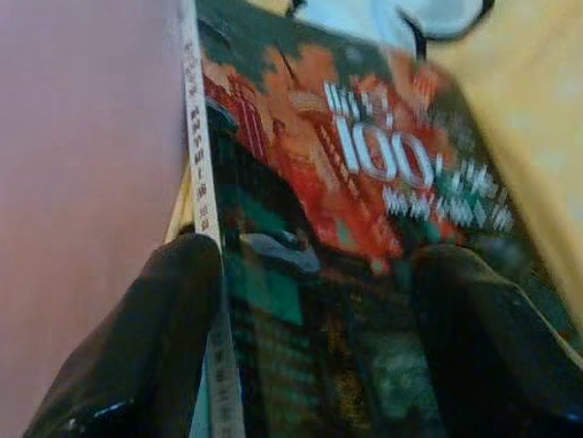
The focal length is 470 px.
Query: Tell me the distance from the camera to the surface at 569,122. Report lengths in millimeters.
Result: approx. 206 mm
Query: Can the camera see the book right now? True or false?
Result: true
